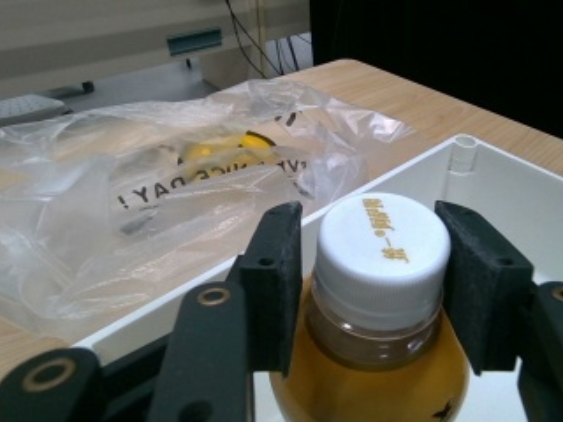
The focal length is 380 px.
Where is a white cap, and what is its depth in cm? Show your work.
Position in the image: (382, 301)
Endpoints: (318, 251), (445, 272)
Size in the image = sqrt((445 - 318)**2 + (272 - 251)**2) = 129 px
True size ~ 2.6 cm
Depth = focal length * true size / size in the image = 380 * 2.6 / 129 = 7.7 cm
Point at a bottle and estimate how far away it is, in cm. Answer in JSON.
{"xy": [380, 370], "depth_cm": 8.0}
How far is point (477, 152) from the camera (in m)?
0.291
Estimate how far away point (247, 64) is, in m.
1.665
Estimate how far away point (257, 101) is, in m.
0.338
